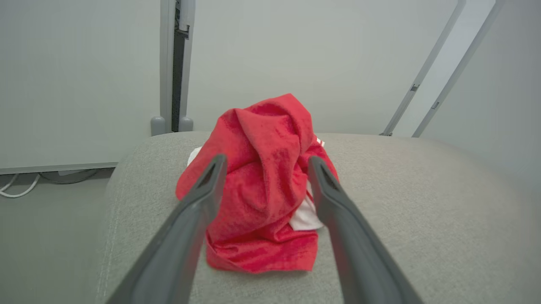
Query: The seat at (422, 211) — depth?
[A] 0.182 meters [B] 0.300 meters [C] 0.497 meters [D] 0.110 meters
Result: B
Query: At what distance from the camera does pixel (296, 69) appear?
[A] 3.100 meters [B] 1.466 meters [C] 0.328 meters [D] 0.693 meters
Result: D
Query: For the log: distance between pixel (473, 149) and the seat at (422, 211)?
[A] 1.762 meters [B] 3.574 meters [C] 0.868 meters [D] 0.428 meters
Result: C
Query: what is distance between pixel (296, 69) and pixel (332, 281)
[A] 2.027 meters [B] 1.144 meters [C] 0.645 meters
Result: C
Query: How far into the scene is pixel (473, 149), counting from the camera?
[A] 0.858 meters [B] 0.440 meters
Result: A
Query: Need the closer of pixel (332, 281) and pixel (143, 178) to the camera.
[A] pixel (143, 178) [B] pixel (332, 281)
Result: B
Query: Give the depth of pixel (190, 76) relative to the camera.
[A] 1.253 meters [B] 0.577 meters
Result: B
Query: What is the distance between the camera and pixel (157, 56)?
[A] 0.906 meters [B] 0.293 meters [C] 0.516 meters
Result: C
